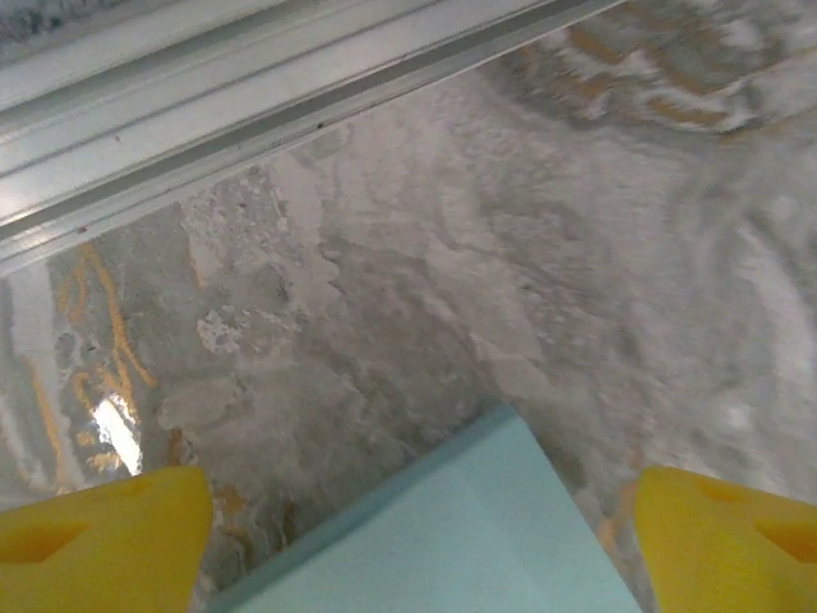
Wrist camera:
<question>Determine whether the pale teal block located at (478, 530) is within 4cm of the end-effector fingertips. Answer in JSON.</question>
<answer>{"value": true}</answer>
